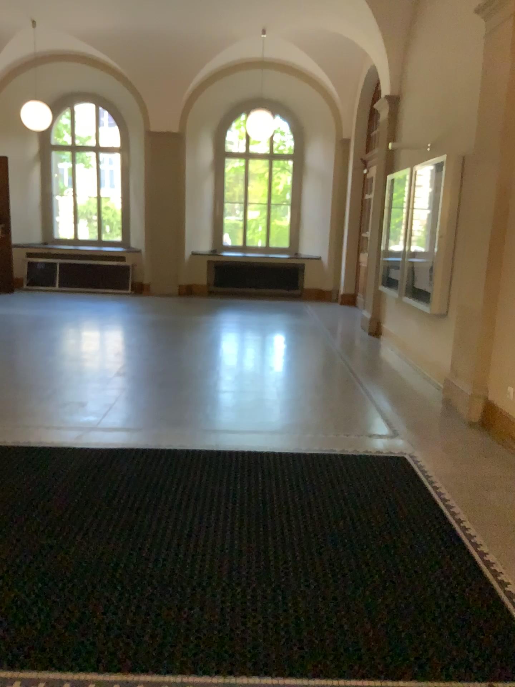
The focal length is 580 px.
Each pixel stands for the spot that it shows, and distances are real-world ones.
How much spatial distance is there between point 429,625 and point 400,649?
205 mm

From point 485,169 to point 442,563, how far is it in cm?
308

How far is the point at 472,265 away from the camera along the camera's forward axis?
4.62 m

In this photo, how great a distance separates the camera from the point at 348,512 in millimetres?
3068

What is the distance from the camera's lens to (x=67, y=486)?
3266 mm

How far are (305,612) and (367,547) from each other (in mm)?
593

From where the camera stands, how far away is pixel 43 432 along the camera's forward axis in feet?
13.3

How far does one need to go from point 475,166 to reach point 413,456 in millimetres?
2420

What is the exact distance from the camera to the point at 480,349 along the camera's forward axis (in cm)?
443

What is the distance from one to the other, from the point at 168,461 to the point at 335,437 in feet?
4.04

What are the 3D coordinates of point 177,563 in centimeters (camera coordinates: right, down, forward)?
(-35, 101, 256)

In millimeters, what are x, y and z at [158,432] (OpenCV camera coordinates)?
(-706, 691, 4148)

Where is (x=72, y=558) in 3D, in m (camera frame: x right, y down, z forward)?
(-0.82, 0.99, 2.56)

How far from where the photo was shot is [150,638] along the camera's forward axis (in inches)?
82.0

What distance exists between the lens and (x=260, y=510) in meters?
3.06

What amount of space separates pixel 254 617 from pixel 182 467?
4.80ft

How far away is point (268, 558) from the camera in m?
2.62

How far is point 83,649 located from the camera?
6.65 ft
